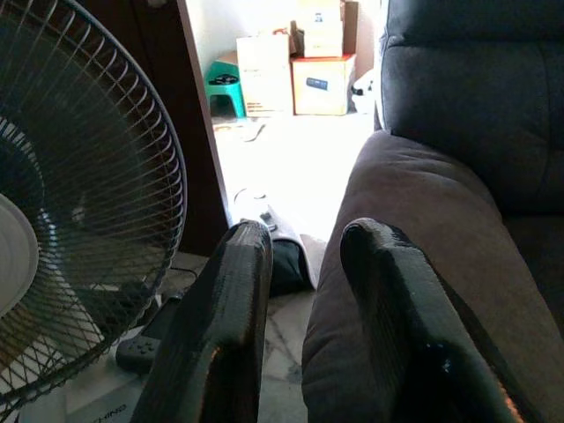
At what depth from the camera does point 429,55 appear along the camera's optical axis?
0.654 m

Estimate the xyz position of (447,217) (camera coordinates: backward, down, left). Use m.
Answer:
(-0.475, 0.008, -0.216)

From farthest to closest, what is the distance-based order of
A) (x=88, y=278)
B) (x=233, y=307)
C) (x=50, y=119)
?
1. (x=88, y=278)
2. (x=50, y=119)
3. (x=233, y=307)

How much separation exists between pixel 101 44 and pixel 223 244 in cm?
25.7

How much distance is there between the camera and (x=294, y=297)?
3.582 feet

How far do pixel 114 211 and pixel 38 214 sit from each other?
0.201ft

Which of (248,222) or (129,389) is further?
(129,389)

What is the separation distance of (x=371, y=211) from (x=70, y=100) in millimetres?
374

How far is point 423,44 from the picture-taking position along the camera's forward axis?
2.166 feet

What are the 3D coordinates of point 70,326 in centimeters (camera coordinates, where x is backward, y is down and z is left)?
(-32.4, 10.5, 19.6)

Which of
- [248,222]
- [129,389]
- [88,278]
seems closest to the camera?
[248,222]

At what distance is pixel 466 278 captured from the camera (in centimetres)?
38.5

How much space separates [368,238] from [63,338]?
338 millimetres

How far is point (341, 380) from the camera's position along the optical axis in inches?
12.51

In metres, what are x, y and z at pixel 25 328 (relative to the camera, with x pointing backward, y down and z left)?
(-0.296, 0.098, 0.217)

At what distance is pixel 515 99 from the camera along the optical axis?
0.619 m

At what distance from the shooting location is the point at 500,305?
0.366 metres

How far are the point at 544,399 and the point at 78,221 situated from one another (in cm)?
44.0

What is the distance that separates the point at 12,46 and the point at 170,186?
152mm

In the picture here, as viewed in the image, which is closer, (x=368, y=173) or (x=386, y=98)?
(x=368, y=173)

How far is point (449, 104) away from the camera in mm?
645

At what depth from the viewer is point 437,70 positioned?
2.123ft
